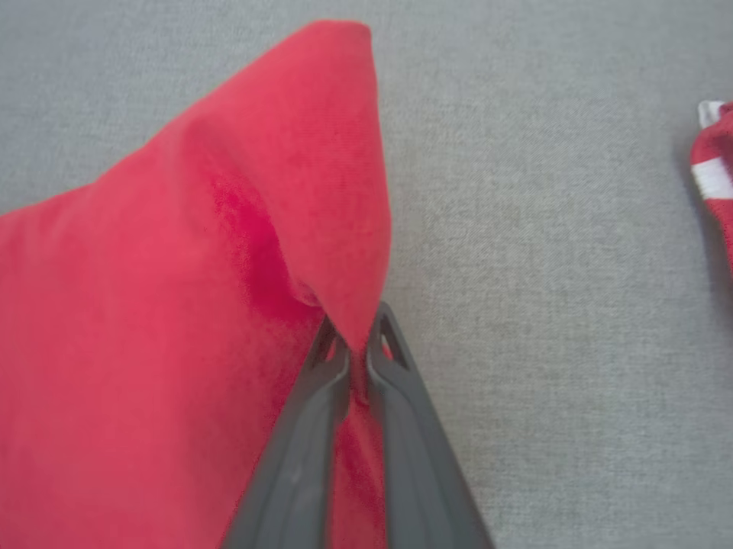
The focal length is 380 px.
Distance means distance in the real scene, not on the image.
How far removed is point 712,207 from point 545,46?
115 mm

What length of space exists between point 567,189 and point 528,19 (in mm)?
106

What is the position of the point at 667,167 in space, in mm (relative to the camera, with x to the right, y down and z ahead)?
(144, -51, 176)

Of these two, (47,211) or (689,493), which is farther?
(47,211)

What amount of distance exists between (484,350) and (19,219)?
0.207m

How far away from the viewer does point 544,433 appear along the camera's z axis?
0.143 m

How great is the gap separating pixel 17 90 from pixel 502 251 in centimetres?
26.3

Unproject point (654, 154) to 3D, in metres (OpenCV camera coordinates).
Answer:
(0.138, -0.058, 0.178)

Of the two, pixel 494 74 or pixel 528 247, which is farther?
pixel 494 74

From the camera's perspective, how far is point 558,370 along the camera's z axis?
14.9 centimetres

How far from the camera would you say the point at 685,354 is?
0.150 meters

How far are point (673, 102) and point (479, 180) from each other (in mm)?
115

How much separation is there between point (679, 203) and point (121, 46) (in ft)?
0.965

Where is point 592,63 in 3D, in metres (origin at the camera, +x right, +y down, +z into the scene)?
(0.117, -0.110, 0.197)

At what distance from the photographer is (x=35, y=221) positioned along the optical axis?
15.7cm

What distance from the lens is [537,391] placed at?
0.147 m

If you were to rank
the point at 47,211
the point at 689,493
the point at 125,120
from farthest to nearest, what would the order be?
the point at 125,120 > the point at 47,211 > the point at 689,493

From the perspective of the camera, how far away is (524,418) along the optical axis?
0.145 meters

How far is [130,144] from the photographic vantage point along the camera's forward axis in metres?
0.185

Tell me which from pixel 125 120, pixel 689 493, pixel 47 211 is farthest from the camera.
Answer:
pixel 125 120

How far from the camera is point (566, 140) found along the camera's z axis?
181mm

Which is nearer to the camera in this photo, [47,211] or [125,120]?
[47,211]

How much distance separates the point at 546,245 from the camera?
0.164 meters
